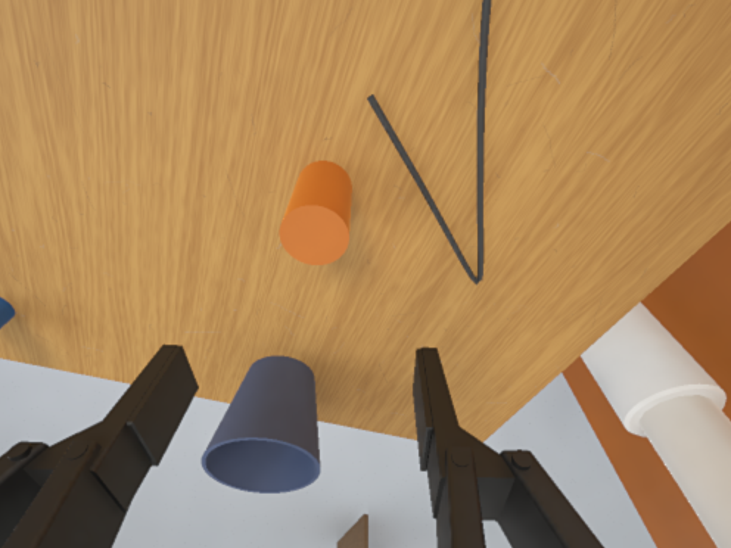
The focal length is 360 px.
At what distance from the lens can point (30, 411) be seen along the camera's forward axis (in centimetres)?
156.0

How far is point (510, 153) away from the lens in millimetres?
213

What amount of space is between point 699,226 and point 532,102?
157mm

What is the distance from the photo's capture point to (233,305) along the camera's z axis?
284 mm

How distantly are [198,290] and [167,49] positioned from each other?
0.522 ft

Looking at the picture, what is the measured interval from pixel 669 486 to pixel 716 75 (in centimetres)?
48.1

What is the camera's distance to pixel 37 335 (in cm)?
30.2

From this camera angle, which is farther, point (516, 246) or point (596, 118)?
point (516, 246)

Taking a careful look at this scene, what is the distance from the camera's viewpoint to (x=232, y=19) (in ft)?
0.572

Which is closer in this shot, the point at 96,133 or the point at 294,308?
the point at 96,133

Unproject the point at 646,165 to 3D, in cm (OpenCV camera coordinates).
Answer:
(17.2, -6.6, 21.8)

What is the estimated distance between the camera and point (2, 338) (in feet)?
0.998

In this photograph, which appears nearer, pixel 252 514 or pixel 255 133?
pixel 255 133

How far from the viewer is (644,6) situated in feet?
0.563

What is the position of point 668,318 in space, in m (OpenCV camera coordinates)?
(0.422, 0.063, 0.494)

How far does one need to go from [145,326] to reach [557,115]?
0.333m

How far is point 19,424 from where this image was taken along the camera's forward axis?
5.320 ft
